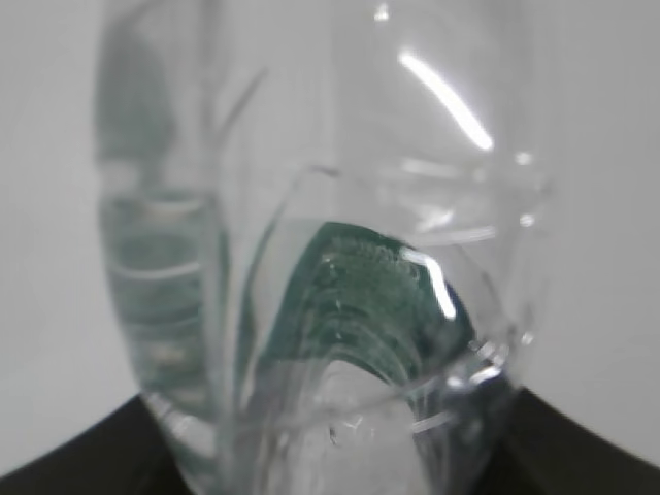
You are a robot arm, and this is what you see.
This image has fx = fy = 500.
the surface at <6, 222> camera depth (centimetres) ... 25.7
the surface at <6, 222> → the surface at <144, 408> length (centimetres) ... 22.2
the surface at <524, 415> camera range (centimetres) ... 7.8
the surface at <421, 41> z-depth (centimetres) ... 35.0
camera-to-surface at <468, 471> distance (centimetres) ... 8.4
the surface at <73, 108> distance to camera (centimetres) ... 31.1
lens-to-surface at <63, 234> distance (centimetres) ... 30.5
